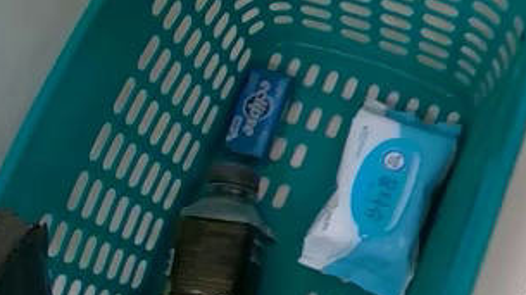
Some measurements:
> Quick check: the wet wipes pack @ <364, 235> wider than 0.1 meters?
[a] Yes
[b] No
b
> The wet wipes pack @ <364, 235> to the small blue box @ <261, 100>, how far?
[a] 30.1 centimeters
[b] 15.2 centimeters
b
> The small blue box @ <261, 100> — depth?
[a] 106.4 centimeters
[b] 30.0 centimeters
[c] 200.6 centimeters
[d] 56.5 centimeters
d
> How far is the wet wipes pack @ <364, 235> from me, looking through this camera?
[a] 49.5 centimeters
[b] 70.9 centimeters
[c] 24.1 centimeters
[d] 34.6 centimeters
a
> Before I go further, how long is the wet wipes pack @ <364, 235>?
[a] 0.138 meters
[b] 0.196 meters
a
